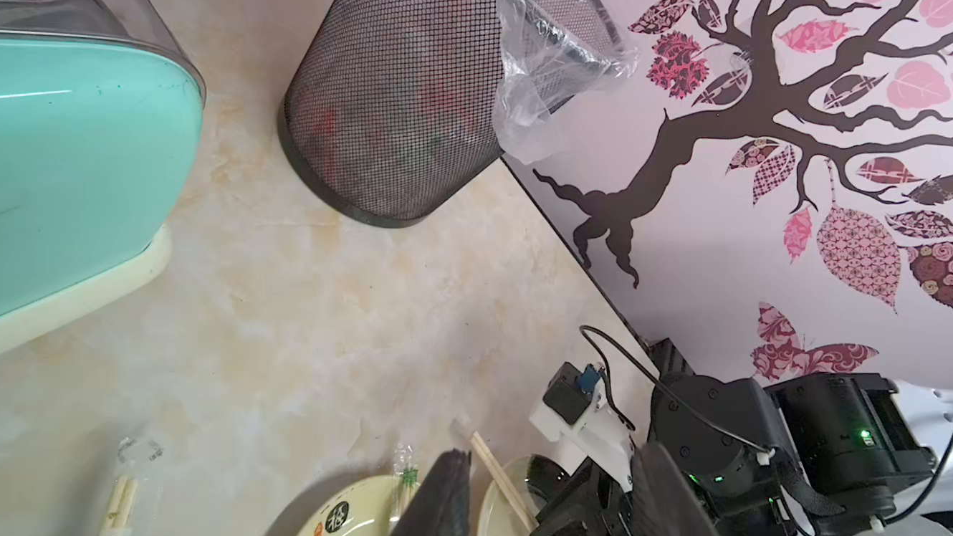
The distance from the camera to the mint toaster is 157 mm.
Relative to the end effector, the mint toaster falls on the left.
